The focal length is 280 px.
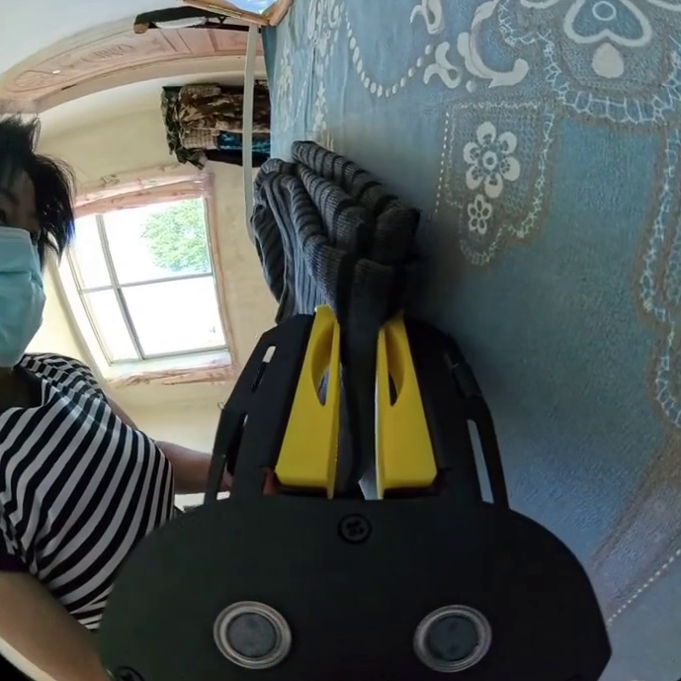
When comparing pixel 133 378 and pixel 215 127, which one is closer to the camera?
pixel 215 127

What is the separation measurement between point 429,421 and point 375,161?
18.9 cm

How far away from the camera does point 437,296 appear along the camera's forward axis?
0.145 m

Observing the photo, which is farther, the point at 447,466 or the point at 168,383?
the point at 168,383

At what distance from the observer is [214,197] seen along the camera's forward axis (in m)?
2.250

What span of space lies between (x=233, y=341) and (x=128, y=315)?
139.3 centimetres

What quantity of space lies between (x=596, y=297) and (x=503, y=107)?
0.269 feet

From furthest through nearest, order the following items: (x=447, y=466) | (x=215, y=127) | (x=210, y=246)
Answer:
(x=210, y=246) → (x=215, y=127) → (x=447, y=466)

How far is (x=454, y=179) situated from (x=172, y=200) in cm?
280.1

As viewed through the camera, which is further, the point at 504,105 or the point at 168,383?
the point at 168,383

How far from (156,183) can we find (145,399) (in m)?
2.835

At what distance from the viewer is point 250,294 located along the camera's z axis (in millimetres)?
3014

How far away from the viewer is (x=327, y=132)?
261mm

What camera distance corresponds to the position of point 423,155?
0.128 metres

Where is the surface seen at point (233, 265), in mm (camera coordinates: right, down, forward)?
(-1142, -776, 2751)

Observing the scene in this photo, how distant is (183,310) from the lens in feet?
9.993

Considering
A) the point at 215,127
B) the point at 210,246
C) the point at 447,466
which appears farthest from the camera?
the point at 210,246

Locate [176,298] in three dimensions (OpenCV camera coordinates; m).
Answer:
(-1.941, -0.450, 2.931)

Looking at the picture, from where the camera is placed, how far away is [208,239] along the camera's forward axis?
2.520 metres

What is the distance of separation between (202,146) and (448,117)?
6.837 feet

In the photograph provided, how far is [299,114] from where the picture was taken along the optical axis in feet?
1.176

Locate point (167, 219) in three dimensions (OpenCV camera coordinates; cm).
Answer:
(-178.5, -117.6, 234.4)

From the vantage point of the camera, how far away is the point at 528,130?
67 millimetres
